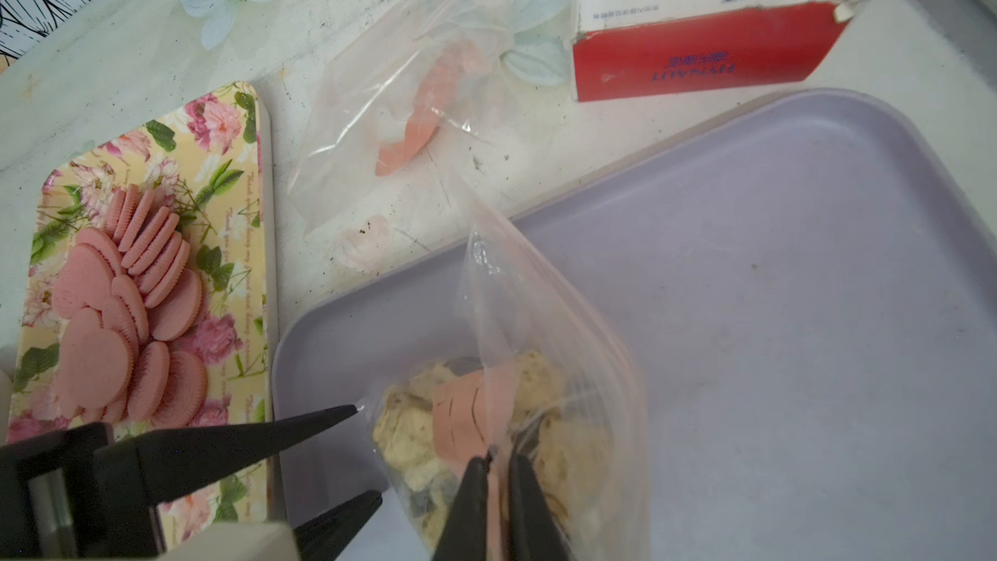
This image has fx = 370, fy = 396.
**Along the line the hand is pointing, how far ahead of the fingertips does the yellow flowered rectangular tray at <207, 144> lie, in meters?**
Roughly 0.215 meters.

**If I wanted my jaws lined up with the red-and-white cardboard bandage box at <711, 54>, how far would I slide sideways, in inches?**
Just about 3.6 inches to the right.

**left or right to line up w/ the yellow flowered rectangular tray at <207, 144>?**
Left.

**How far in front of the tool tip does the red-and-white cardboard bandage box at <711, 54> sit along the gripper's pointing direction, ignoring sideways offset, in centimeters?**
11.9 centimeters more.

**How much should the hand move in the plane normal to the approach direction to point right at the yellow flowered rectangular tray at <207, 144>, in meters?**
You'd move 0.216 meters to the left and 0.039 meters up.

